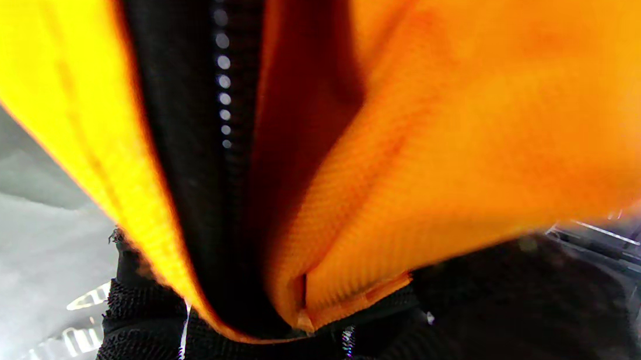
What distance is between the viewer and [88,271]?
50.3 cm

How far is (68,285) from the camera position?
48.3 centimetres

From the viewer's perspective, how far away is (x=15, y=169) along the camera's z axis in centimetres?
40.4

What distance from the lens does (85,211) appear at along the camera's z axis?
47.8cm

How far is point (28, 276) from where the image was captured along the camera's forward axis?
0.440 m

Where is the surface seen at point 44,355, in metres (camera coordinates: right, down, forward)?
(-0.453, 0.289, 0.479)

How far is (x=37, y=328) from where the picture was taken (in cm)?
46.5

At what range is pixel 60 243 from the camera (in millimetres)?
462

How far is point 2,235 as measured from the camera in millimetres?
405

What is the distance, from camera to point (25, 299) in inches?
17.50
